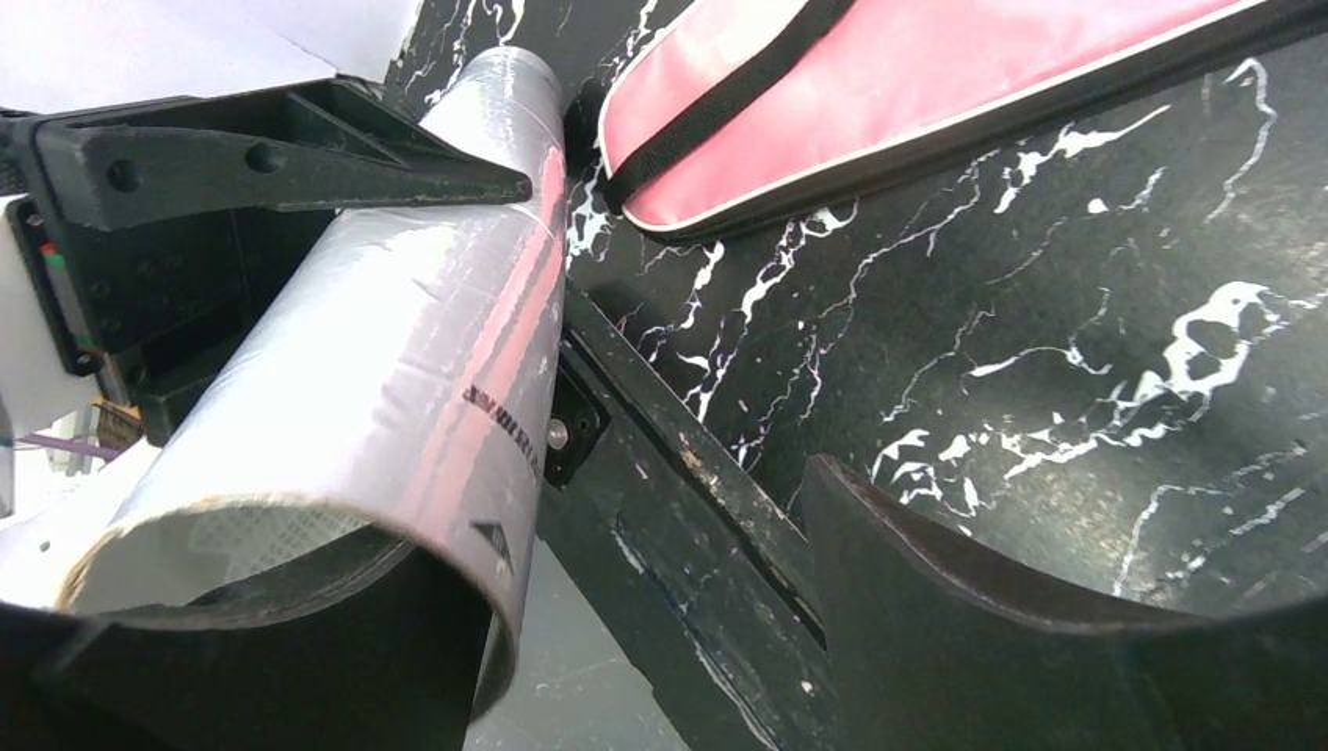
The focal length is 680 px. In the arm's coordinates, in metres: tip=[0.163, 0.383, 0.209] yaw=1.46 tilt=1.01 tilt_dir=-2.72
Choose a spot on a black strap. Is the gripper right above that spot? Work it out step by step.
Black strap: pixel (758, 74)
Where the gripper would land: (938, 413)
Offset right in the picture: about -0.081 m
Offset up in the picture: about 0.162 m
Picture right, in the arm's axes = (cos(yaw), sin(yaw)) = (cos(1.46), sin(1.46)) = (0.111, 0.994)
Picture up, in the arm's axes = (-sin(yaw), cos(yaw)) = (-0.994, 0.111)
Move = offset right * picture right + offset up * picture up = -0.081 * (0.111, 0.994) + 0.162 * (-0.994, 0.111) = (-0.170, -0.063) m
New position = tip + move = (0.163, 0.383) + (-0.170, -0.063) = (-0.007, 0.320) m
Length of the move = sqrt((-0.170)^2 + (-0.063)^2) = 0.181 m
Lined up (within 0.02 m)? 0.181 >= 0.02, so no
